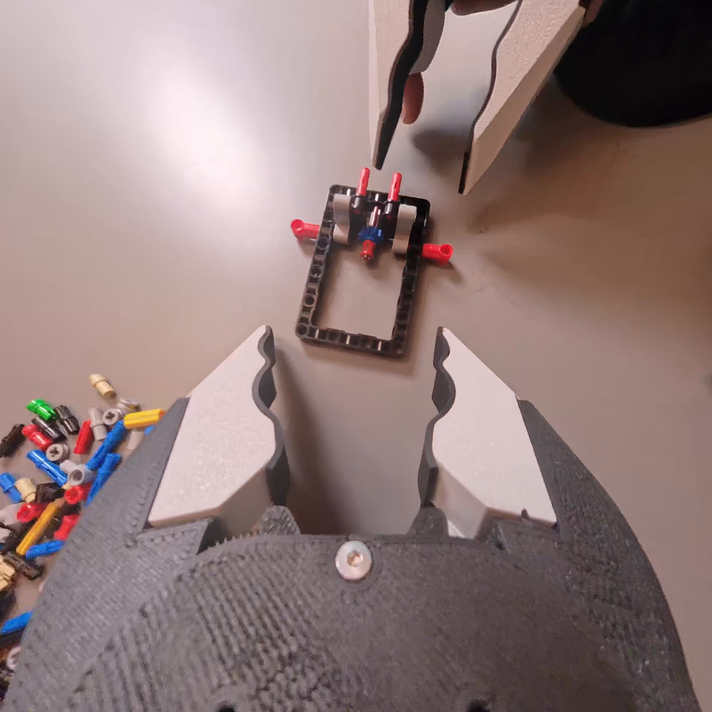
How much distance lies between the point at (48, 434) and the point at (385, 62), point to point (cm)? 23.0 cm
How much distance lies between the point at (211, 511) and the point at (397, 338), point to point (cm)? 11.3 cm
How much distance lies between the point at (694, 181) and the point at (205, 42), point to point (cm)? 32.2 cm
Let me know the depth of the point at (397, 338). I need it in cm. 15.3 cm
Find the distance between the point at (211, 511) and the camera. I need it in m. 0.061 m
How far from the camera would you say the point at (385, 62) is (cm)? 13.1 cm
